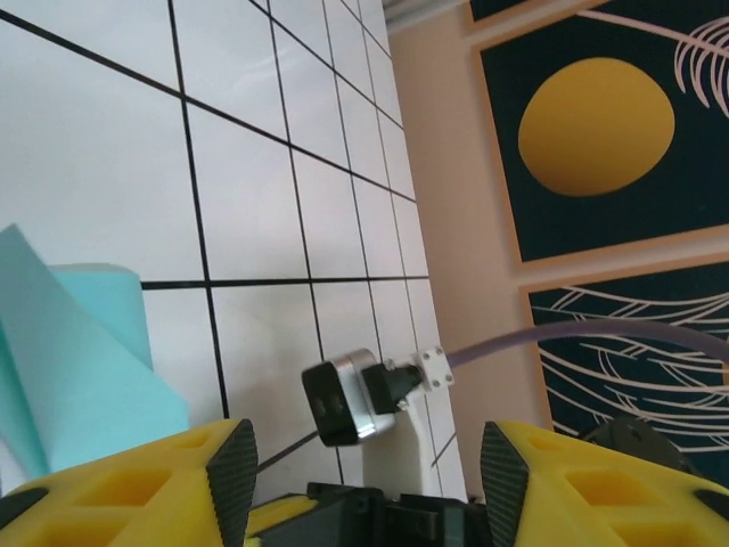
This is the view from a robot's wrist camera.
The camera depth at the paper at (68,365) is 6in.
The extra depth of point (648,388) over point (199,71) is 12in.
Seen from the camera, of point (203,279) and point (643,466) the further one is point (203,279).
Of point (183,278) and point (645,295), the one sitting further away is point (645,295).
The distance from the paper at (68,365) to point (203,279) is 3in.
The depth of point (519,517) is 3in.
The direct distance between point (183,278) and point (643,466) works out to 8in.
The real-world distance between point (645,295) and point (648,388) is approximately 4in.
